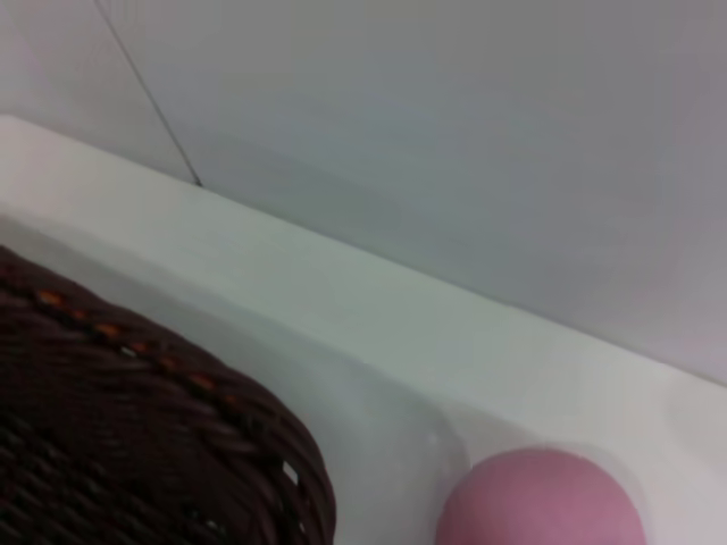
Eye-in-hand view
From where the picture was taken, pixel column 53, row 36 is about 266 mm away.
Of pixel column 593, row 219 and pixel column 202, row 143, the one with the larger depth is pixel column 202, row 143.
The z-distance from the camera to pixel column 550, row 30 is 151 mm.
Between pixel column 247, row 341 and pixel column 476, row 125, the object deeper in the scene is pixel column 247, row 341.
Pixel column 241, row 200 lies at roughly 318 mm from the camera.
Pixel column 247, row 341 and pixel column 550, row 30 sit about 188 mm from each other.
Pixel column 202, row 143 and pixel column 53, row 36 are 67 mm apart.
